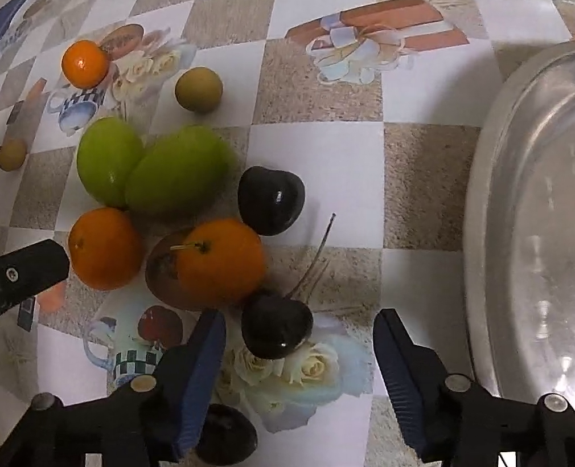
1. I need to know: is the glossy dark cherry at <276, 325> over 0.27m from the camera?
no
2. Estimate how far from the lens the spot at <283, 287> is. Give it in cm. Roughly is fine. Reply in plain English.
In this image, the depth of the spot at <283, 287> is roughly 15cm.
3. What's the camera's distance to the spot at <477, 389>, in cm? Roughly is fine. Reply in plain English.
Measured from the camera, the spot at <477, 389> is 7cm away.
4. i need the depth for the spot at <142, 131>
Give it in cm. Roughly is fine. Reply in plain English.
The distance between the lens and the spot at <142, 131> is 19cm.
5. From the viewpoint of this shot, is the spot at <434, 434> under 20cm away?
yes
